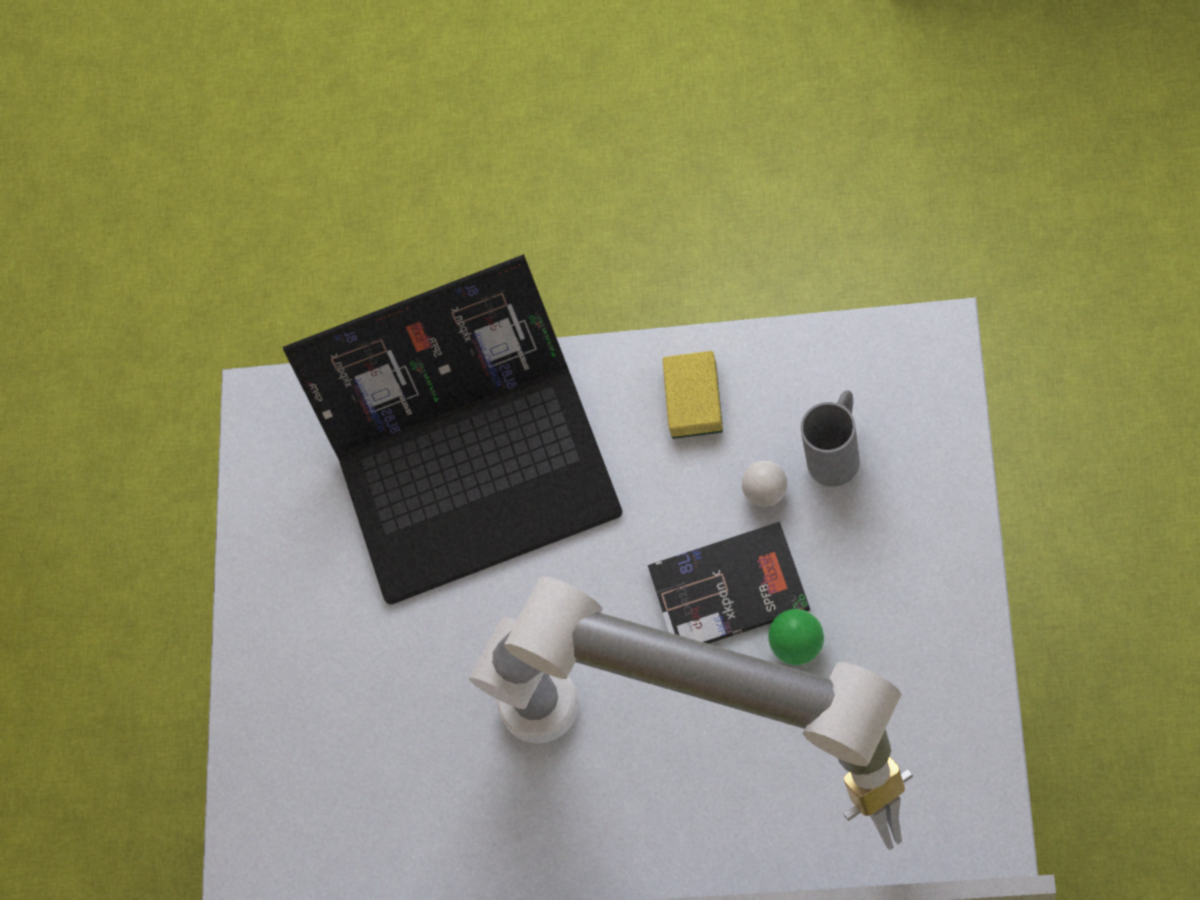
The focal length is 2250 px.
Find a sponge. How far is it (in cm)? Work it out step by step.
Location: (692, 394)
Edges: (688, 354), (696, 435)
Apparent size = sqrt((696 - 688)^2 + (435 - 354)^2) = 81 px
True size: about 10.8 cm
Depth = focal length * true size / apparent size = 2250 * 10.8 / 81 = 300.0 cm
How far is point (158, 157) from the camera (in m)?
3.939
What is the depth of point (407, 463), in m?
2.882
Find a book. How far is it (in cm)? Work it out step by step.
Location: (729, 585)
Edges: (662, 609), (794, 566)
Apparent size = sqrt((794 - 662)^2 + (609 - 566)^2) = 139 px
True size: about 17.0 cm
Depth = focal length * true size / apparent size = 2250 * 17.0 / 139 = 275.2 cm
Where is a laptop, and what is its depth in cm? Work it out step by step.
Location: (456, 429)
Edges: (403, 300), (503, 561)
Apparent size = sqrt((503 - 403)^2 + (561 - 300)^2) = 280 px
True size: about 34.8 cm
Depth = focal length * true size / apparent size = 2250 * 34.8 / 280 = 279.6 cm
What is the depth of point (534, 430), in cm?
287.2
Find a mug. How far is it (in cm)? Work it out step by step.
Location: (831, 441)
Edges: (825, 402), (834, 486)
Apparent size = sqrt((834 - 825)^2 + (486 - 402)^2) = 84 px
True size: about 10.9 cm
Depth = focal length * true size / apparent size = 2250 * 10.9 / 84 = 292.0 cm
